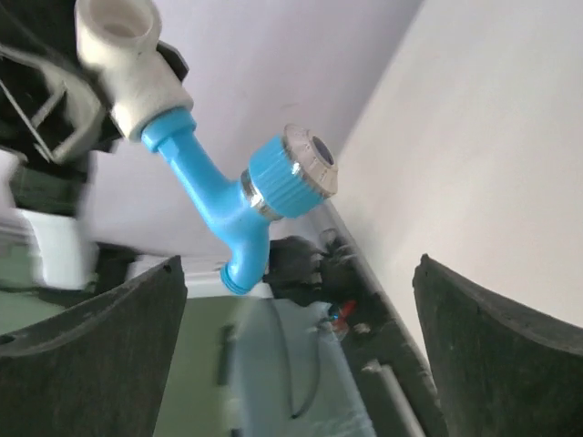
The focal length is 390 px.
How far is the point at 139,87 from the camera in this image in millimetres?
184

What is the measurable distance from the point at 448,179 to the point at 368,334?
241mm

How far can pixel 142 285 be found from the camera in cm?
11.2

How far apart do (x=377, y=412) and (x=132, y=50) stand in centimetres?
49.0

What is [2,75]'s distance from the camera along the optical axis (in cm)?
22.6

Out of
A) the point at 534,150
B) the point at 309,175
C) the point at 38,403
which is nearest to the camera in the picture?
the point at 38,403

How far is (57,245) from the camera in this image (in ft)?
1.439

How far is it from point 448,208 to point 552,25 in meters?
0.227

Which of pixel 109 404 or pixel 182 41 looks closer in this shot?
pixel 109 404

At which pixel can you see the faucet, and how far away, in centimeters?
(239, 196), 17.3 centimeters

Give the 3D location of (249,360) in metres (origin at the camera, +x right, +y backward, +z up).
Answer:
(-0.097, -0.911, -0.330)

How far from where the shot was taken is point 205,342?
1054 mm

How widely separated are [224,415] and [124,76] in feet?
3.131

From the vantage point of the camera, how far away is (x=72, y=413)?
0.076 meters

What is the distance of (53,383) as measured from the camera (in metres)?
0.070

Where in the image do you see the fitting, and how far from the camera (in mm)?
(129, 59), 187 mm

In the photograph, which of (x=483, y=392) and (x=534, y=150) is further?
(x=534, y=150)

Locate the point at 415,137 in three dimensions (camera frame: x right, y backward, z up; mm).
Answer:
(184, -574, 119)

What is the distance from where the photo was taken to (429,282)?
0.424 ft
